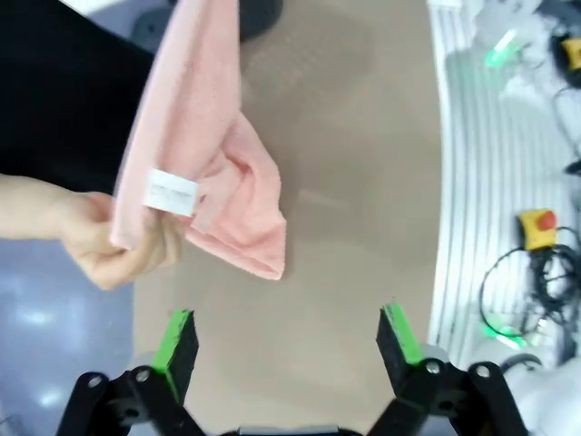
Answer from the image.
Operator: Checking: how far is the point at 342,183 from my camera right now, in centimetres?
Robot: That's 57.3 centimetres.
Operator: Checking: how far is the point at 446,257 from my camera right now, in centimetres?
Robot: That's 65.5 centimetres.
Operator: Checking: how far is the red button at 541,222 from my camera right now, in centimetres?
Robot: That's 53.7 centimetres.
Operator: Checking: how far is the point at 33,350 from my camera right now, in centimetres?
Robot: That's 186.7 centimetres.
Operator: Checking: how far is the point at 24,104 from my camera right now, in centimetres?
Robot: That's 36.2 centimetres.
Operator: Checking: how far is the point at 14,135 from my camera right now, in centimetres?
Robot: That's 36.8 centimetres.
